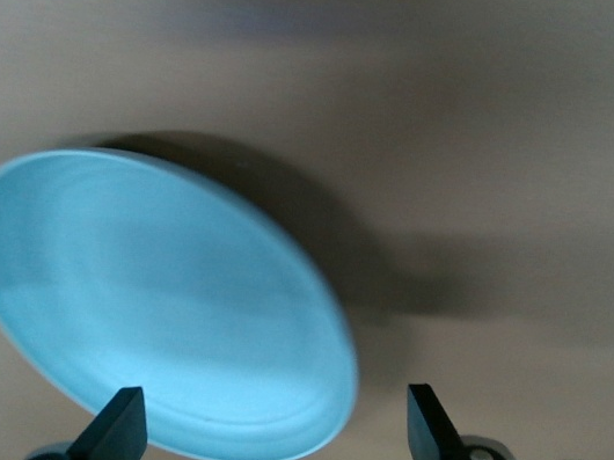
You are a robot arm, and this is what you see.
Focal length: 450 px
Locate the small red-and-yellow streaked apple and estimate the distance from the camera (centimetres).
No small red-and-yellow streaked apple in this image
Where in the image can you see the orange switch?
Orange switch not found
At which pixel can you see the blue plate, and how far away, in centimetres?
(154, 296), 22.5 centimetres
Give me the depth of the spot at pixel (267, 404). Answer in centimetres.
About 24.7 centimetres
In terms of depth, which comes first from the camera: the spot at pixel (569, 154) or the spot at pixel (92, 279)?
The spot at pixel (569, 154)
